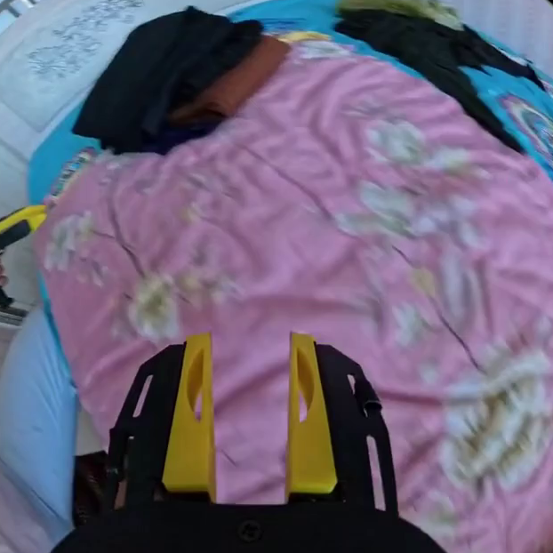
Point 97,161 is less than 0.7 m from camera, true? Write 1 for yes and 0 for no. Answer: 1
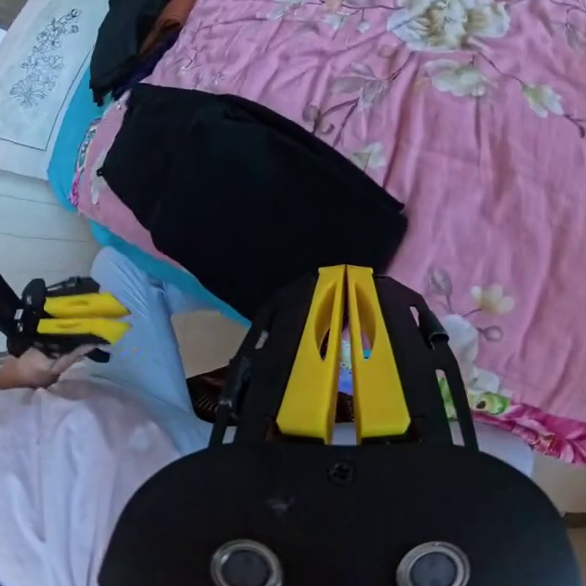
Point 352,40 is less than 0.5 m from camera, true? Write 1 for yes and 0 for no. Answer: 1
